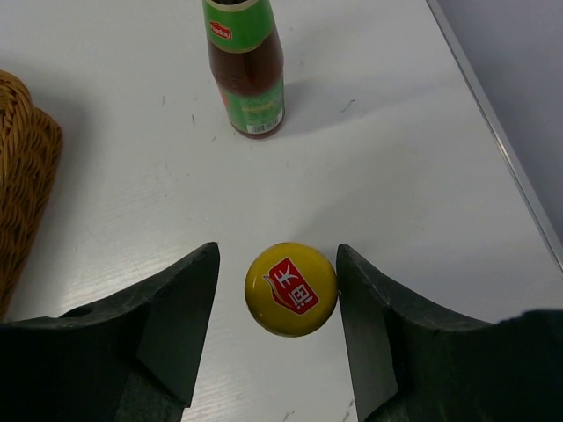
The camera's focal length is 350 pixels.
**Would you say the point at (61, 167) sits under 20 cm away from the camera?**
No

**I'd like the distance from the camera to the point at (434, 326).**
6.3 cm

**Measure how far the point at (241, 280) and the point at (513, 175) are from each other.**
27.6 cm

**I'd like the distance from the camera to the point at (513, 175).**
32.9 cm

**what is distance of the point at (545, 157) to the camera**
32.9 cm

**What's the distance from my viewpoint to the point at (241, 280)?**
30.6 cm

